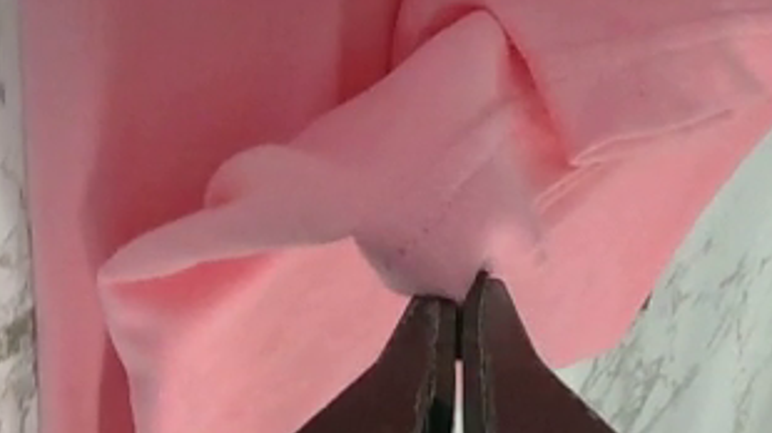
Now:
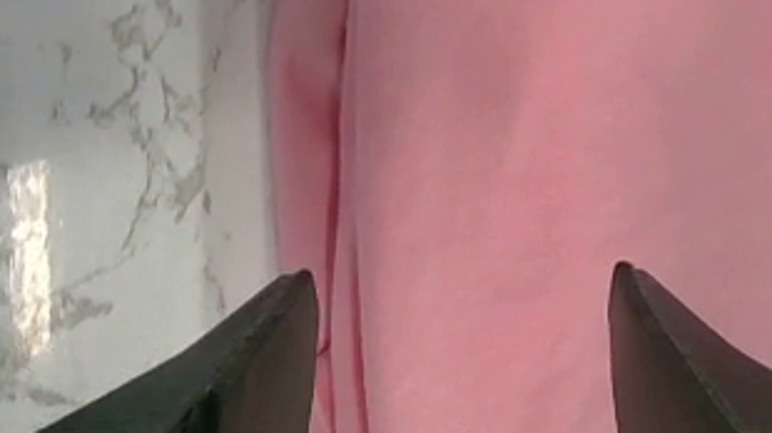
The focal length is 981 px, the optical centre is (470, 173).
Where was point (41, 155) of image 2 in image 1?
out of view
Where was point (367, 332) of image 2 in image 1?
moved
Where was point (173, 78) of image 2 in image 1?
out of view
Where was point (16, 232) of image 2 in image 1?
out of view
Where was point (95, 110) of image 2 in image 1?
out of view
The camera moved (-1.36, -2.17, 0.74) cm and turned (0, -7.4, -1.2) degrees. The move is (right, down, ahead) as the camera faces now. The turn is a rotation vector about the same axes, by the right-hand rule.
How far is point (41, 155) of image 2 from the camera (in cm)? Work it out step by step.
In image 1: out of view, so can't triangulate
Depth ~ 15.9 cm
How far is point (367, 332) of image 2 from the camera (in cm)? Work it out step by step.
In image 1: it moved, so can't triangulate
Depth ~ 18.5 cm
